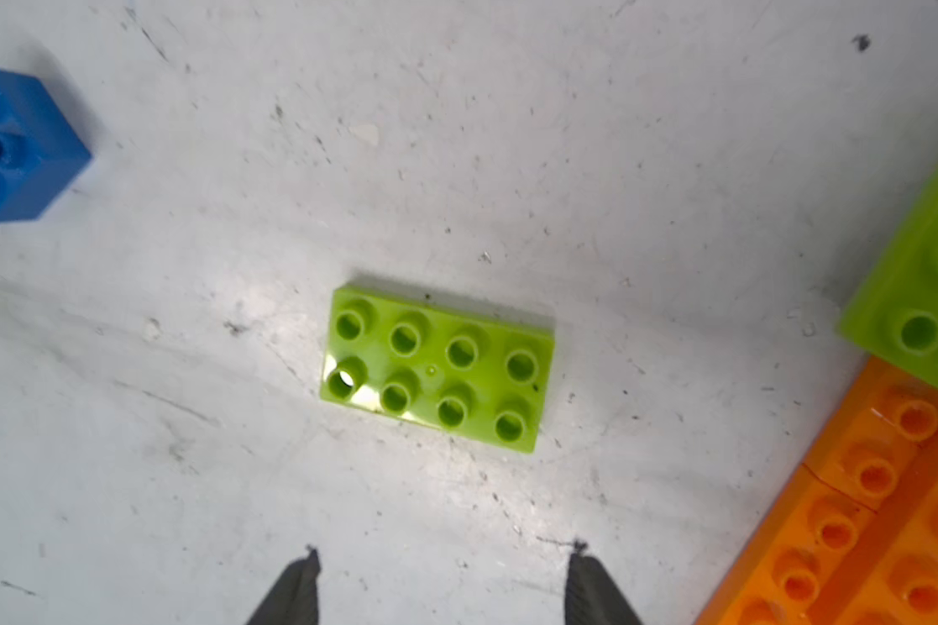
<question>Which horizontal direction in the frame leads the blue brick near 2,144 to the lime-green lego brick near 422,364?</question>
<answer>right</answer>
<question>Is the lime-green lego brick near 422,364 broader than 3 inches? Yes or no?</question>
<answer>No.</answer>
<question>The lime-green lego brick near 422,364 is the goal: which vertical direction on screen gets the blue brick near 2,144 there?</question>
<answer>down</answer>
